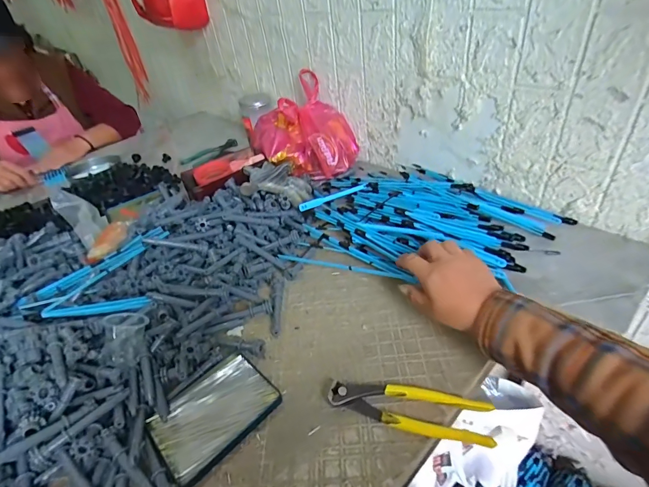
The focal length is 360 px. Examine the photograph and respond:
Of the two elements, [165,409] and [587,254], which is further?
[587,254]

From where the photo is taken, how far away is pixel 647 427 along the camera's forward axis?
0.847 ft

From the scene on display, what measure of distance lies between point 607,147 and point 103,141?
1.248 meters

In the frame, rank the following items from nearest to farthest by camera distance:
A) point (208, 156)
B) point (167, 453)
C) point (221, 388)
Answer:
point (167, 453)
point (221, 388)
point (208, 156)

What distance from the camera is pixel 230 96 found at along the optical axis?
1.101 meters

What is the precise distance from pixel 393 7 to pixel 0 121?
3.708 feet

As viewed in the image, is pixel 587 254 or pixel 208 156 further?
pixel 208 156

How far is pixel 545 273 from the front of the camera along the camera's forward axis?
495 millimetres

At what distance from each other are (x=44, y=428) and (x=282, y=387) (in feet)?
0.808

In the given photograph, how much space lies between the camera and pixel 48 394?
39.4 centimetres

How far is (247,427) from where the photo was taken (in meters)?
0.392

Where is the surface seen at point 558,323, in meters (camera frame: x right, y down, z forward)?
(0.210, 0.072, 0.327)

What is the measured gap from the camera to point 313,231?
24.29 inches

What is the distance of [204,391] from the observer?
0.438 meters

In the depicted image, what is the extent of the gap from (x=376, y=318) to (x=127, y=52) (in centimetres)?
151.5

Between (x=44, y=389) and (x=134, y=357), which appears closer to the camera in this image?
(x=44, y=389)

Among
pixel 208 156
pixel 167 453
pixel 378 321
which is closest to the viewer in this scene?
pixel 167 453

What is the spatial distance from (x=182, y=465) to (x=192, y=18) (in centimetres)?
100.7

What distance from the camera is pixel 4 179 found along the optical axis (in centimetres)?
90.4

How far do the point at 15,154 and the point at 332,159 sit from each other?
1.001 metres

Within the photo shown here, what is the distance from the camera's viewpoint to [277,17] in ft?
2.643

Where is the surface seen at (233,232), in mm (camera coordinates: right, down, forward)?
(-149, -18, 599)

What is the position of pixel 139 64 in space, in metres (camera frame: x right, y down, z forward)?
(-0.734, -0.713, 1.449)
